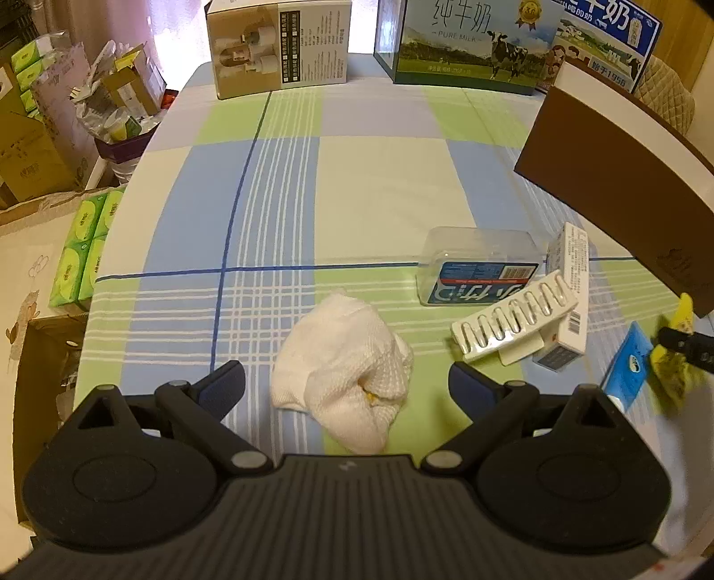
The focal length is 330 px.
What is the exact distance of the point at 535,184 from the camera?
1.083 feet

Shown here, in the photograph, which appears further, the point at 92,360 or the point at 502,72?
the point at 502,72

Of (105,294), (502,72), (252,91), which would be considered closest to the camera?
(105,294)

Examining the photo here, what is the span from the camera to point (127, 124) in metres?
0.681

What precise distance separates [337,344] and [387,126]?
0.292 meters

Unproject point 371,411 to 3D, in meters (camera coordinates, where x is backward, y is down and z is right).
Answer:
(-0.157, 0.063, 0.011)

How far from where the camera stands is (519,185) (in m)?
0.326

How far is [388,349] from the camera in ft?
0.551

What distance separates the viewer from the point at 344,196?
0.975 feet

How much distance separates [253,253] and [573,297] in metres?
0.236

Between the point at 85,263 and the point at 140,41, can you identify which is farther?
the point at 140,41

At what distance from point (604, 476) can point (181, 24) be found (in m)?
1.577

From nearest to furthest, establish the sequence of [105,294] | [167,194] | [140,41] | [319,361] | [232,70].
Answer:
[319,361] → [105,294] → [167,194] → [232,70] → [140,41]

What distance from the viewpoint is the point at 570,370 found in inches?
8.58

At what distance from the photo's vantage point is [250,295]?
0.241 meters

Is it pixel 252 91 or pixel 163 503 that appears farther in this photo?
pixel 252 91

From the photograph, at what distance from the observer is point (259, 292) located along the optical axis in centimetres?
24.3

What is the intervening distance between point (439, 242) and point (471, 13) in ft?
1.276

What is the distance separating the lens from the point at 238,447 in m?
0.064

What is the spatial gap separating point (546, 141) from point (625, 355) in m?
0.227

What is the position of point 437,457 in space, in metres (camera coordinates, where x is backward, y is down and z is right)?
(-0.061, 0.036, 0.019)

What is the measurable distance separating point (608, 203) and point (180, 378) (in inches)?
17.18

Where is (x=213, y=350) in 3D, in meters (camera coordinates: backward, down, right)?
(-0.216, 0.046, -0.093)
